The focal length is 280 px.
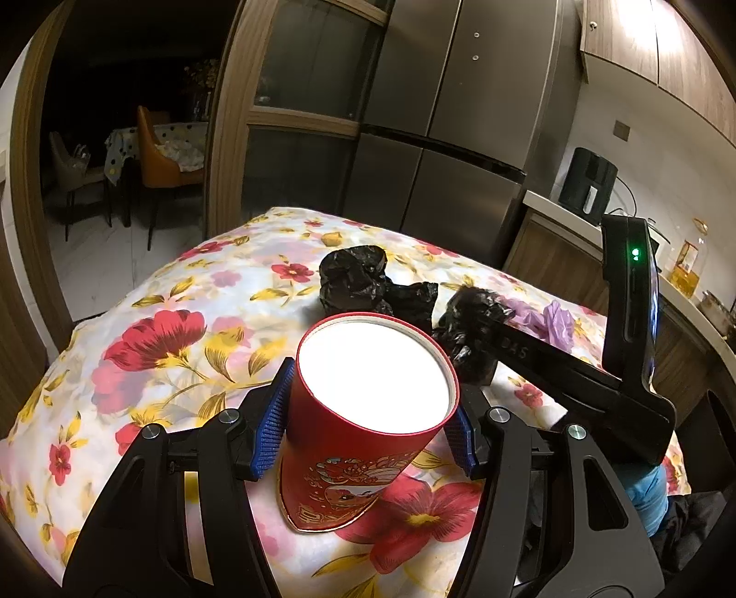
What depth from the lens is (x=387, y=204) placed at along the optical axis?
108.1 cm

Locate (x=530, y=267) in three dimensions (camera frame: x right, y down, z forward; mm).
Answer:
(583, -90, 863)

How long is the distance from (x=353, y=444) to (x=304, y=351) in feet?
0.105

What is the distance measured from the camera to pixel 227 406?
0.141 m

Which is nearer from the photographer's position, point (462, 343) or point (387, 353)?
point (387, 353)

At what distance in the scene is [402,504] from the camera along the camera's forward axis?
0.117m

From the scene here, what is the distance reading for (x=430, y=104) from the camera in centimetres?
81.3

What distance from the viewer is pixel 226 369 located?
163 mm

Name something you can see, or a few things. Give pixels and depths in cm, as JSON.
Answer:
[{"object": "red paper cup", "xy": [363, 428], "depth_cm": 6.2}, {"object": "flowered tablecloth", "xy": [152, 349], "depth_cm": 15.3}]

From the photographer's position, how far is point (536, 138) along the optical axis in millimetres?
650

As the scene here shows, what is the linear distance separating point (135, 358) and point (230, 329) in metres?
0.079

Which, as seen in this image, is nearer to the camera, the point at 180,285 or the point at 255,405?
the point at 255,405

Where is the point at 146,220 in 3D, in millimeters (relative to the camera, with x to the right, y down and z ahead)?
(-1696, -568, 1640)

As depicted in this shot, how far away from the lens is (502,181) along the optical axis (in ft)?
2.417

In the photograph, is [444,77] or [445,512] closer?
[445,512]

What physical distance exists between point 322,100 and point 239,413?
1.257 m

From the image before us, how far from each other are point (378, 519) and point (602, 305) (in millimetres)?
980

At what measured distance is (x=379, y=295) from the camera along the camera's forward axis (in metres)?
0.209
